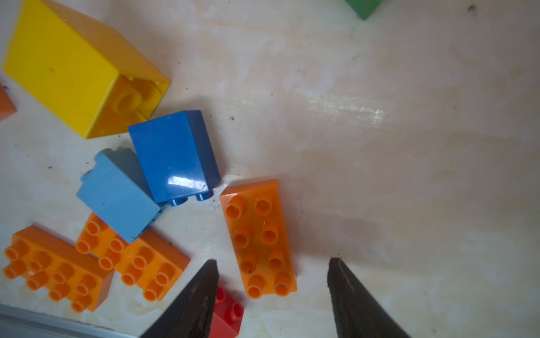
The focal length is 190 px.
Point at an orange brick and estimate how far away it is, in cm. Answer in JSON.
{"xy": [250, 203], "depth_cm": 10.1}
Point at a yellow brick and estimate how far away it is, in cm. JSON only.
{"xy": [72, 61], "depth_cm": 7.0}
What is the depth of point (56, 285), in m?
0.128
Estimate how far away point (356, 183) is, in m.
0.104
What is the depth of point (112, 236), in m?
0.116
